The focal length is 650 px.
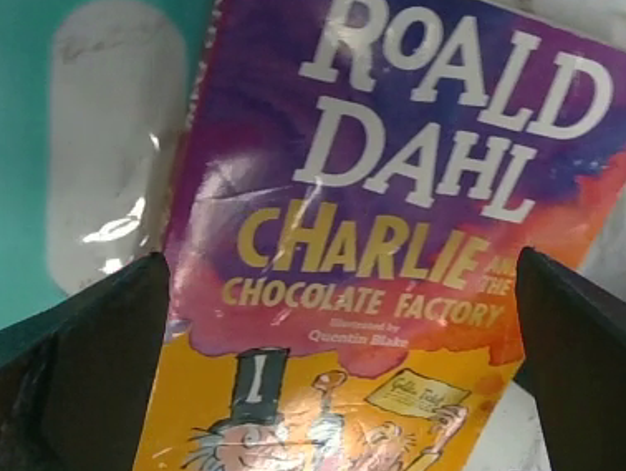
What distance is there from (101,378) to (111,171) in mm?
69

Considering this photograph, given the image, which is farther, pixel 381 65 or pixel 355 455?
pixel 355 455

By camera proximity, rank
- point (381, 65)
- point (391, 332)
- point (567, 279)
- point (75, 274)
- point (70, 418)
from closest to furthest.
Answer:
1. point (70, 418)
2. point (567, 279)
3. point (381, 65)
4. point (75, 274)
5. point (391, 332)

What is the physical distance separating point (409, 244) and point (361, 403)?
6.1 centimetres

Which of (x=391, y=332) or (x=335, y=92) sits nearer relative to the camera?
(x=335, y=92)

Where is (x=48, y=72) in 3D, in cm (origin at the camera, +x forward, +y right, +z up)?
(14.9, -6.1, 3.8)

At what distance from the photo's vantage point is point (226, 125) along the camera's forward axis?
0.154m

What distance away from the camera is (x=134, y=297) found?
128mm

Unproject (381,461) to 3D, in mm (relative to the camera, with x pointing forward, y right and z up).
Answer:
(233, 24, -80)

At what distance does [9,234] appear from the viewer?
166 millimetres

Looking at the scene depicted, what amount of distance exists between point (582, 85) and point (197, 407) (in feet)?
0.467

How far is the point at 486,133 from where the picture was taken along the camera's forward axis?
0.568 ft

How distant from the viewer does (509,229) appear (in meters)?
0.193

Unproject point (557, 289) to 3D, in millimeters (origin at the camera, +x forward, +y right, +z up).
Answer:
(119, 45, -10)

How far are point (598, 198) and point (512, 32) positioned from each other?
2.58 inches

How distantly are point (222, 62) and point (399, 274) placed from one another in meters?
0.083

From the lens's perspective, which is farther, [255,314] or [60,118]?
[255,314]

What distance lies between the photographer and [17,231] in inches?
6.57

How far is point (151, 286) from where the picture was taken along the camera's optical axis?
13.9 cm

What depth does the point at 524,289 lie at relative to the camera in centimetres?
14.1

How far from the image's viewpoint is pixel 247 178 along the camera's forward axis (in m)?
0.162

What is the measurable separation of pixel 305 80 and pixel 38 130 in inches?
2.53

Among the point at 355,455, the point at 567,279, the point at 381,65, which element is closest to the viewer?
the point at 567,279
